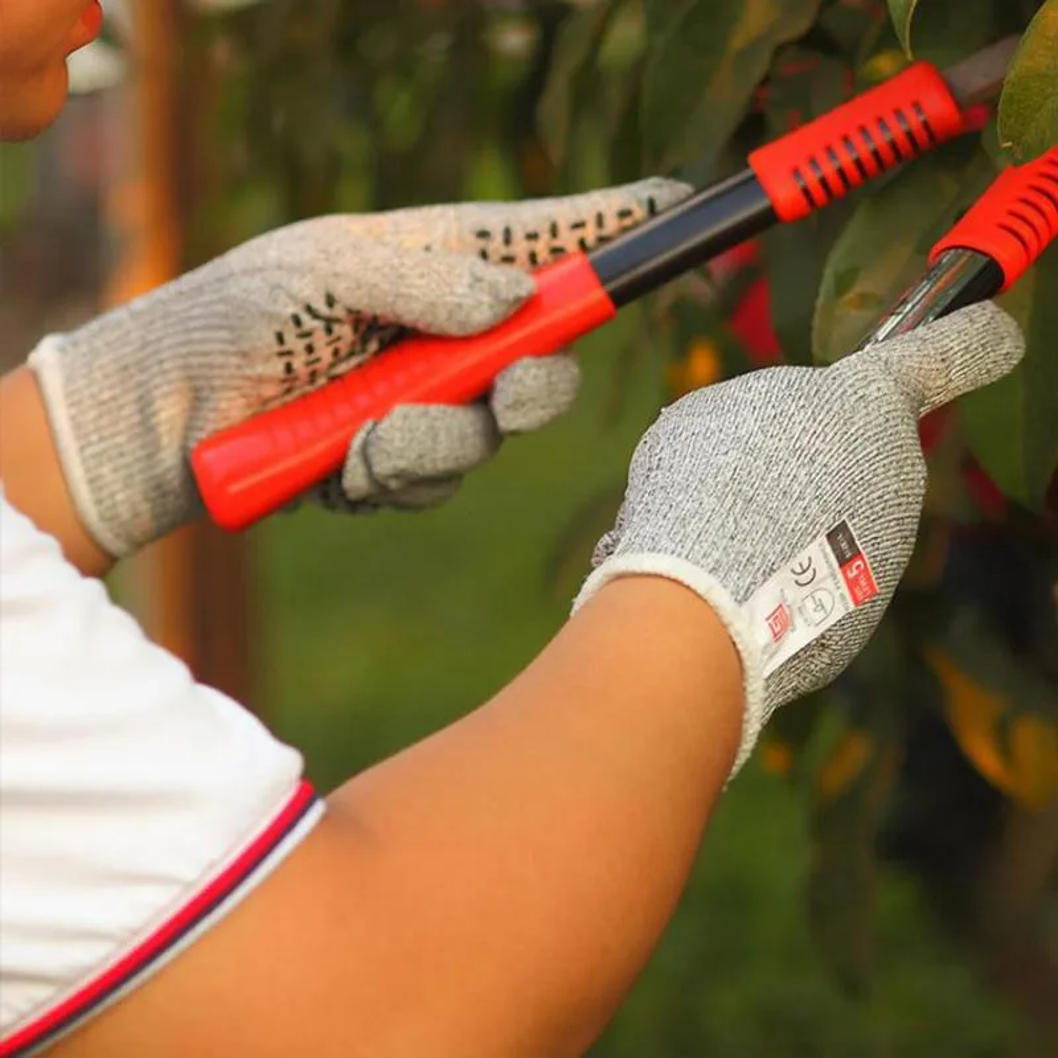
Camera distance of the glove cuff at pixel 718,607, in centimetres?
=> approx. 77.3 centimetres
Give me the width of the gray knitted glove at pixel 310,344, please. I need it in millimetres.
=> approx. 105 millimetres
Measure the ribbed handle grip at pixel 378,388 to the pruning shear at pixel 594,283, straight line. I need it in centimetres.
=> approx. 8.7 centimetres
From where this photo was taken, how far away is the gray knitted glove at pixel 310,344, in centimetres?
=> approx. 99.7 centimetres
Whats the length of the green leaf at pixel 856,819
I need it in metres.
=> approx. 0.142 metres
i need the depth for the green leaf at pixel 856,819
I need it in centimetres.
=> approx. 106.8 centimetres
